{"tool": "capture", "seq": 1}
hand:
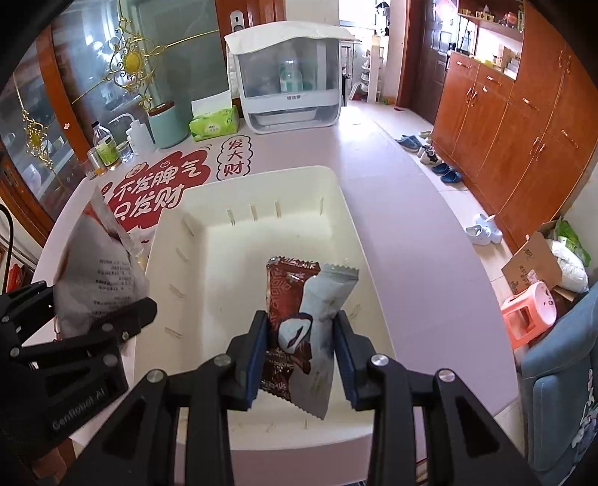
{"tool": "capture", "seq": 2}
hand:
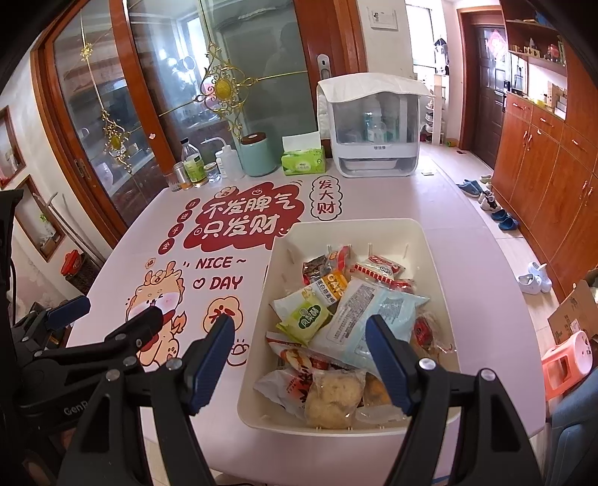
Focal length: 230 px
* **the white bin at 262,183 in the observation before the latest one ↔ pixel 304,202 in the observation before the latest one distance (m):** 0.073
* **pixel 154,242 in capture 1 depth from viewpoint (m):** 0.240
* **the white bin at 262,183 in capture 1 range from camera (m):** 0.304
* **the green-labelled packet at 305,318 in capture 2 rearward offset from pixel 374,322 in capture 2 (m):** 0.174
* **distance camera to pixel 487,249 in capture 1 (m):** 1.140
